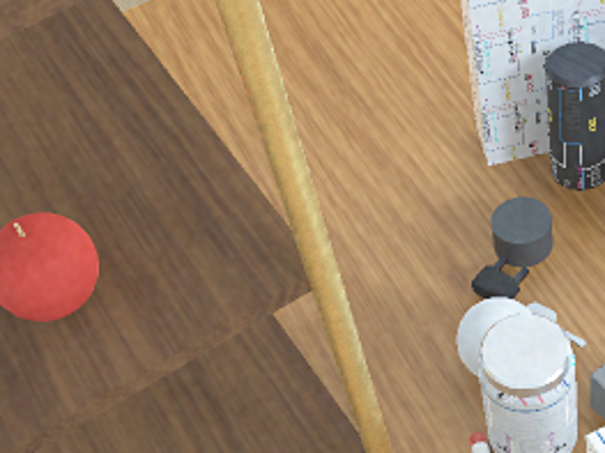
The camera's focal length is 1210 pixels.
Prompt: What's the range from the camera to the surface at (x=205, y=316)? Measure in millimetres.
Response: 708 mm

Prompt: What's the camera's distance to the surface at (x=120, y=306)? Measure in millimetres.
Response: 726 mm

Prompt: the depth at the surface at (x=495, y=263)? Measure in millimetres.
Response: 1010 mm

